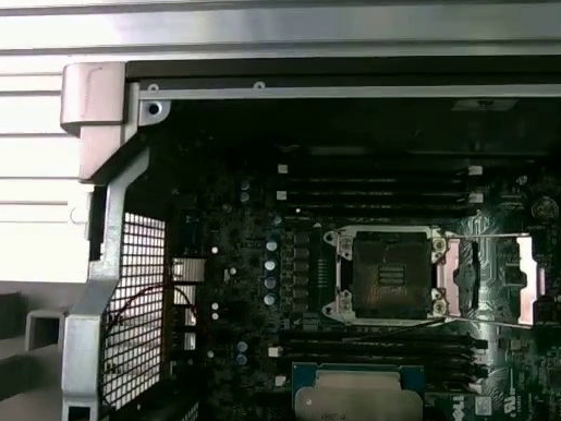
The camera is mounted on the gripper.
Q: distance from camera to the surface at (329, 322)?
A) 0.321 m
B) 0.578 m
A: A)
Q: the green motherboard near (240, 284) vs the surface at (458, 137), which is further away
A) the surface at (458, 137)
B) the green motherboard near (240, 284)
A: B)
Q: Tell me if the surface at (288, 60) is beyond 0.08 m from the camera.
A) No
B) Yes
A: B)
